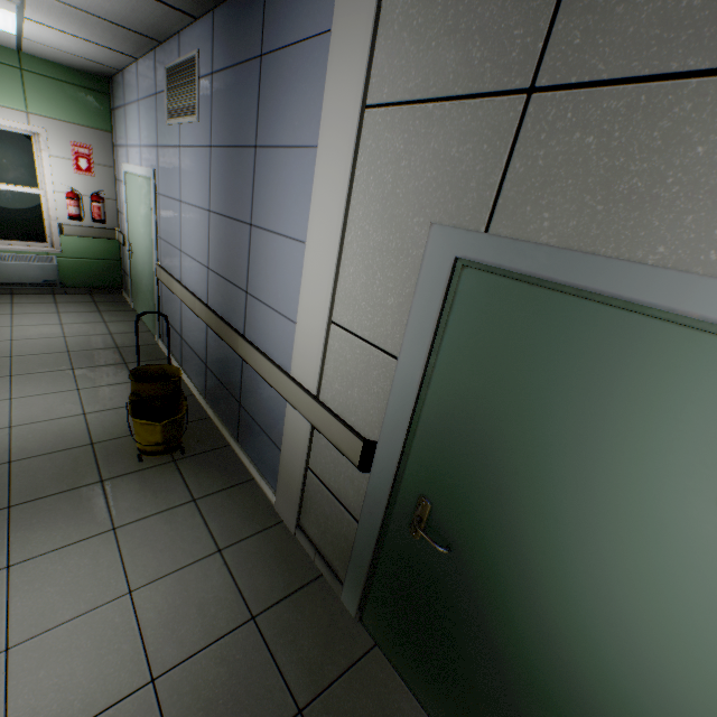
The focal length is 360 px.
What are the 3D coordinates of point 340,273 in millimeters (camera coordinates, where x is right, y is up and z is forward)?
(-96, 439, 1861)

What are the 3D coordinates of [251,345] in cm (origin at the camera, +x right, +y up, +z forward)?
(-79, 9, 264)

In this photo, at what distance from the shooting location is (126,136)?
5.03 m

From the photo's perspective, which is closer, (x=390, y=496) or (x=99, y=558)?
(x=390, y=496)

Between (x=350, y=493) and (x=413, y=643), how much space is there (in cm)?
76

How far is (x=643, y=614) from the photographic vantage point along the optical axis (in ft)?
3.32

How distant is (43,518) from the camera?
2.33m

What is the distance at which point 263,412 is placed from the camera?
2.74 metres

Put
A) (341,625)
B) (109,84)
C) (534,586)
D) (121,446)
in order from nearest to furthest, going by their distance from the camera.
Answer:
(534,586)
(341,625)
(121,446)
(109,84)

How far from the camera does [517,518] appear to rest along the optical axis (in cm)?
127

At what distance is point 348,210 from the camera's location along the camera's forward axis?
68.9 inches

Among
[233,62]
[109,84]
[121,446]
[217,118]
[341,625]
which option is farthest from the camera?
[109,84]

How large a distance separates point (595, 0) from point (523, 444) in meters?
1.26

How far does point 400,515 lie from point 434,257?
1.20 metres

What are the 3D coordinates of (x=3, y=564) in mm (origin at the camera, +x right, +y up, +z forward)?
(-2011, -1166, 2033)

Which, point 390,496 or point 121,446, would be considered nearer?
point 390,496

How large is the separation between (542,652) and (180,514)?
2.30m

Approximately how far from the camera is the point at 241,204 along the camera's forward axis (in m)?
2.61

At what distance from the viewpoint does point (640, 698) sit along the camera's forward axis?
1.04 meters

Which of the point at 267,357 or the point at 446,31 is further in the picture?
the point at 267,357

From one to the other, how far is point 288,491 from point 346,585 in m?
0.72

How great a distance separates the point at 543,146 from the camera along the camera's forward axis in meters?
1.07

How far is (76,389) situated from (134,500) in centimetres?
182
